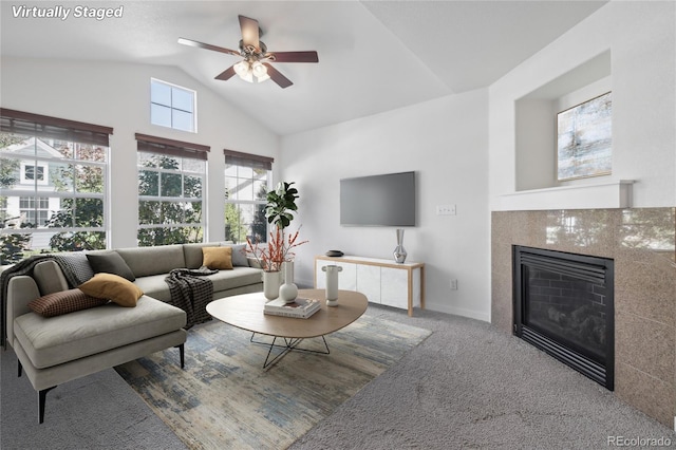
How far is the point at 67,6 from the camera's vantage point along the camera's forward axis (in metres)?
2.76

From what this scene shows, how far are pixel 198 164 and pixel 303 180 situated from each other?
1.70 meters

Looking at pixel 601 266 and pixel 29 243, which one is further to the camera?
pixel 29 243

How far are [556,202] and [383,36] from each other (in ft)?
7.39

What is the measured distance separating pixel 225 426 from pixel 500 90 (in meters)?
3.79

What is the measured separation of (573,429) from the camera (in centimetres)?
170

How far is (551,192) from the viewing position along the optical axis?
2.55m

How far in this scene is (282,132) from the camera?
5.67 metres

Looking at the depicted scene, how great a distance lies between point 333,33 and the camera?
325 cm

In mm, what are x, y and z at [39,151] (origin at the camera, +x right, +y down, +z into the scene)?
(-3307, -814, 3447)

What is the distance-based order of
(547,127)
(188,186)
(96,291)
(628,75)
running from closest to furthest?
(628,75) → (96,291) → (547,127) → (188,186)

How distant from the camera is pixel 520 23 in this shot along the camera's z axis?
241 cm

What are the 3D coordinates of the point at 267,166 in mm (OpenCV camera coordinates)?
(-1284, -1072, 5688)

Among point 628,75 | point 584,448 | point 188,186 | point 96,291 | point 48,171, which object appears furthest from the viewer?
point 188,186

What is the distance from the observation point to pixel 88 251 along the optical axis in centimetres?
319

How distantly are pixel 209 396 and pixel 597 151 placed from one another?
3.42 metres

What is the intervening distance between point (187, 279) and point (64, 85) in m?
2.62

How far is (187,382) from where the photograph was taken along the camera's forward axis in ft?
7.09

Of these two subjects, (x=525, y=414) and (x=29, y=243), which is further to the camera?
(x=29, y=243)

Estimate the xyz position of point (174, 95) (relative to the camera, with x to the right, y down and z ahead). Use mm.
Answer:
(-2383, -1890, 4543)

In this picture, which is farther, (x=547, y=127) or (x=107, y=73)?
(x=107, y=73)

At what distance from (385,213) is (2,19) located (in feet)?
13.9

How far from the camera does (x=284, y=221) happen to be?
5.05m
